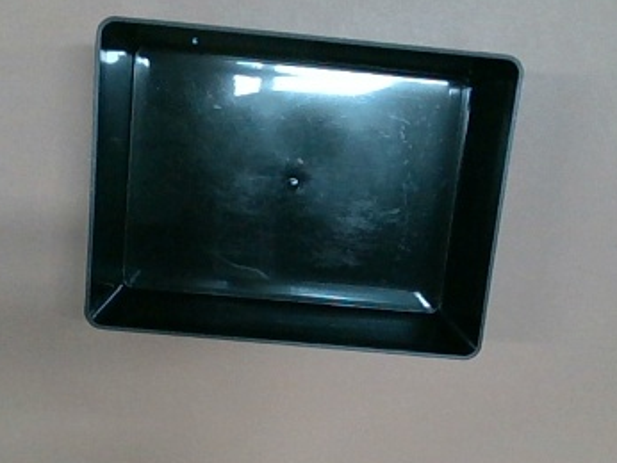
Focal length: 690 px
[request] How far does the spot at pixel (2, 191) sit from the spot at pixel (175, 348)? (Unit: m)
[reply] Around 0.217 m.
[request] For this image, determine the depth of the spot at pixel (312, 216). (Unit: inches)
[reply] The camera is 25.4 in from the spot at pixel (312, 216).
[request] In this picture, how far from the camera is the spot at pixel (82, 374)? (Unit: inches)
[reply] Close to 25.8 in.
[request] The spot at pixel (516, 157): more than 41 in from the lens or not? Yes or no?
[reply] No
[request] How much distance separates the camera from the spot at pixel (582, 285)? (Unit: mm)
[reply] 668 mm.
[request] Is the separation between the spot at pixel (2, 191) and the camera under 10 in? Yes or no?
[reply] No
